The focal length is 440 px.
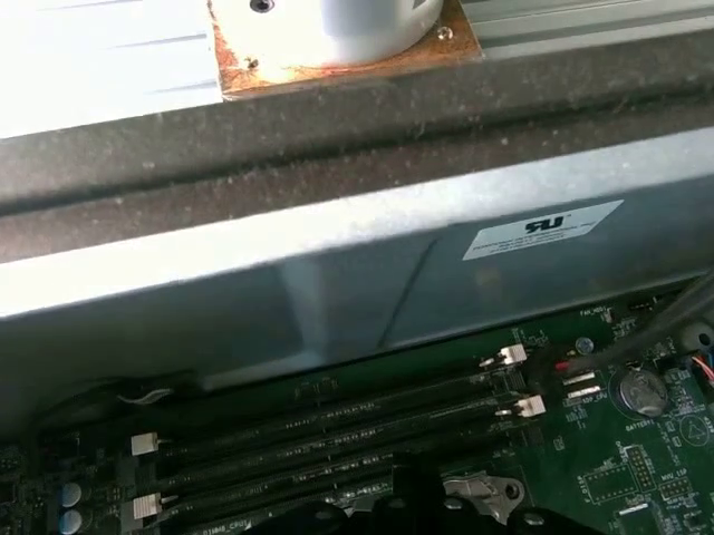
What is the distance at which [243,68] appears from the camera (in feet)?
0.832

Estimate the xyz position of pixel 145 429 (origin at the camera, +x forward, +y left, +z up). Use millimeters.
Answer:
(174, 84, -62)

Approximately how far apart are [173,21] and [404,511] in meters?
0.299

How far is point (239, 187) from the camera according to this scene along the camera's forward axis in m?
0.044

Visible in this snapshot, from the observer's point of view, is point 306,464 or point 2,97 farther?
point 2,97

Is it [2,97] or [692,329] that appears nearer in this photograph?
[692,329]

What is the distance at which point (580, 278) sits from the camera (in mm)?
150

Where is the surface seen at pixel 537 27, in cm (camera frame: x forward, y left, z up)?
(28.3, -11.6, 15.9)

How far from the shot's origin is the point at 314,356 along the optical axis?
0.171 meters

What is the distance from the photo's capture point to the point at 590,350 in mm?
192

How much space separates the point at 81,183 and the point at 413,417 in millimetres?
160

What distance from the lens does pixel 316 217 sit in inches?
1.74

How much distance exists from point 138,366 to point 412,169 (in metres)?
0.121

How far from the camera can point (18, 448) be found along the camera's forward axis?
17.0 centimetres

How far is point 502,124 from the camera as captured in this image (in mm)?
48

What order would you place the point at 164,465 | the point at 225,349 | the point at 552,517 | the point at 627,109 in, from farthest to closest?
the point at 164,465 > the point at 225,349 > the point at 552,517 > the point at 627,109

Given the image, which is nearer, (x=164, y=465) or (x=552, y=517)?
(x=552, y=517)

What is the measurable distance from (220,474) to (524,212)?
16.4cm

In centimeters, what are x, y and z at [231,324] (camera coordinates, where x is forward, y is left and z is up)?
(11.7, 3.4, -1.4)

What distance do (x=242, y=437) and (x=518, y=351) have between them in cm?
11.4

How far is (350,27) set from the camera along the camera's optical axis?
0.233m

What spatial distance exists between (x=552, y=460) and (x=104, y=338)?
16.9 cm

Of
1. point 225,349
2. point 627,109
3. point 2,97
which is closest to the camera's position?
point 627,109
